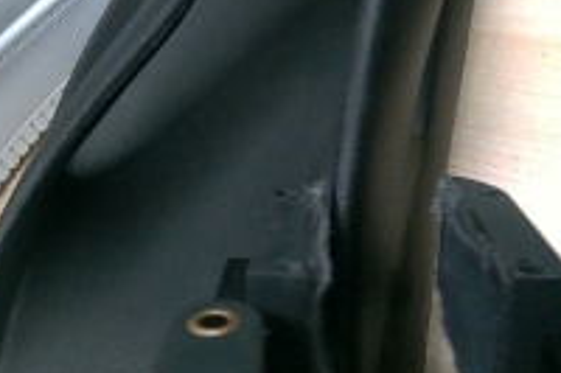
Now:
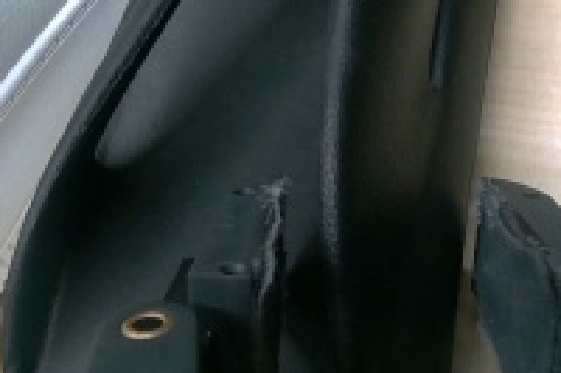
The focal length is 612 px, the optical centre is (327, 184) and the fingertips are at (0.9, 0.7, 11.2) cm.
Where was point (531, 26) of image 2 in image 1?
[484, 93]
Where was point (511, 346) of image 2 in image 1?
[464, 342]
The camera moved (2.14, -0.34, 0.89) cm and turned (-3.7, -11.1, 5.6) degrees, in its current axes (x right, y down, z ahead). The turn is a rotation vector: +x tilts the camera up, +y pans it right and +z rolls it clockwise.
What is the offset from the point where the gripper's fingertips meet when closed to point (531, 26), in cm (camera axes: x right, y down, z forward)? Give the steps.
Match in image 1: (484, 93)
Lens distortion: small
Corrected for the turn = (484, 93) rotated by (3.7, 11.1, -5.6) degrees = (609, 22)
Parallax in x = 609 - 531 = 78 px
Pixels from centre = 609 - 327 = 282 px
Depth = (focal length · move right - pixels from centre · move ahead) / parallax = (612 · 2.14 - 282 · 0.89) / 78 = (1309.68 - 250.98) / 78 = 1058.7 / 78 = 13.6 cm
Right of the camera = (x - centre x) · depth / focal length = (531 - 327) · 13.6 / 612 = 4.5 cm
Down from the camera = (y - centre y) · depth / focal length = (26 - 184) · 13.6 / 612 = -3.5 cm
Offset = (right, down, depth) - fingertips = (4.5, -3.5, 13.6) - (0.9, 0.7, 11.2) = (3.6, -4.2, 2.4) cm
Between the fingers? no
